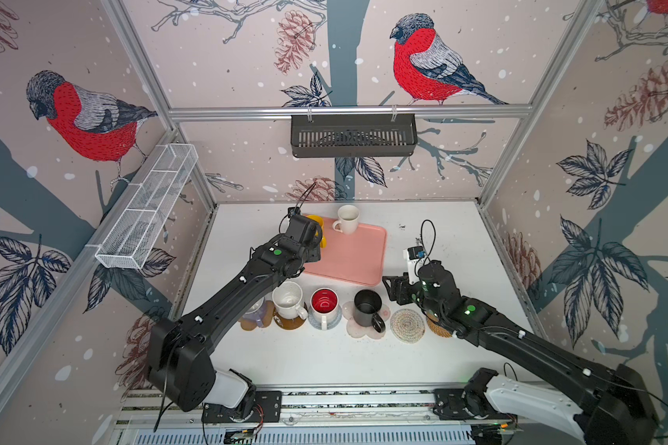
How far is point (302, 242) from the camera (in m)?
0.634
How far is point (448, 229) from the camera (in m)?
1.152
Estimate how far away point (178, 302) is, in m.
0.996
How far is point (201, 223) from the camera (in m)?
1.218
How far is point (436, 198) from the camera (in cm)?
127.4
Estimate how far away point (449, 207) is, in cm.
120.9
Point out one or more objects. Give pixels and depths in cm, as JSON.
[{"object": "black mug", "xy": [367, 304], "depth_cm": 91.4}, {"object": "red inside white mug", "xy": [324, 302], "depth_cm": 91.1}, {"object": "pink flower shaped coaster", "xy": [356, 331], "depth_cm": 87.6}, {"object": "multicolour zigzag woven coaster", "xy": [407, 325], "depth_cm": 88.2}, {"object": "blue grey woven coaster", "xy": [316, 324], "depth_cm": 88.5}, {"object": "cream mug at back", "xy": [347, 223], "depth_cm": 106.3}]
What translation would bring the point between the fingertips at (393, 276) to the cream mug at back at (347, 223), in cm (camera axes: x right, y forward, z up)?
-11.8, 25.0, 15.3
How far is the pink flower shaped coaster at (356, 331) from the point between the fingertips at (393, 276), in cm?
21.6
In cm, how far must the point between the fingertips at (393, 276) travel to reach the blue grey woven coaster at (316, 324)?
28.7
